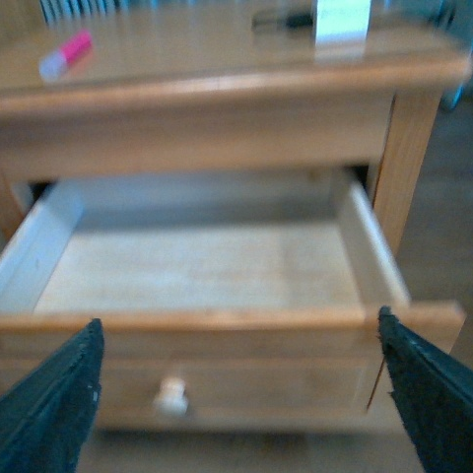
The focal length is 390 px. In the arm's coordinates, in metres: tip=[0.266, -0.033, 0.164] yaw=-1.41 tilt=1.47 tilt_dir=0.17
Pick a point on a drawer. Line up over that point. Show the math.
Drawer: pixel (282, 380)
Going straight down, the gripper lands: below the image
Error right in the image ≈ 0.026 m
Error up in the image ≈ 0.097 m
Image right, in the arm's axes = (cos(yaw), sin(yaw)) = (cos(-1.41), sin(-1.41)) = (0.160, -0.987)
Image up, in the arm's axes = (-sin(yaw), cos(yaw)) = (0.987, 0.160)
Move = error right × image right + error up × image up = 0.026 × (0.160, -0.987) + 0.097 × (0.987, 0.160) = (0.100, -0.010) m
Target = tip + move = (0.266, -0.033) + (0.100, -0.010) = (0.366, -0.043) m
Distance to move = √(0.100² + (-0.010)²) = 0.100 m
Lined up already (within 0.02 m)? 0.100 ≥ 0.02, so no
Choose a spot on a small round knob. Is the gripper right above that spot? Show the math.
Small round knob: pixel (172, 395)
Going straight down, the gripper lands: below the image
Error right in the image ≈ -0.053 m
Error up in the image ≈ 0.096 m
Image right, in the arm's axes = (cos(yaw), sin(yaw)) = (cos(-1.41), sin(-1.41)) = (0.160, -0.987)
Image up, in the arm's axes = (-sin(yaw), cos(yaw)) = (0.987, 0.160)
Move = error right × image right + error up × image up = -0.053 × (0.160, -0.987) + 0.096 × (0.987, 0.160) = (0.086, 0.068) m
Target = tip + move = (0.266, -0.033) + (0.086, 0.068) = (0.352, 0.035) m
Distance to move = √(0.086² + 0.068²) = 0.110 m
Lined up (within 0.02 m)? 0.110 ≥ 0.02, so no
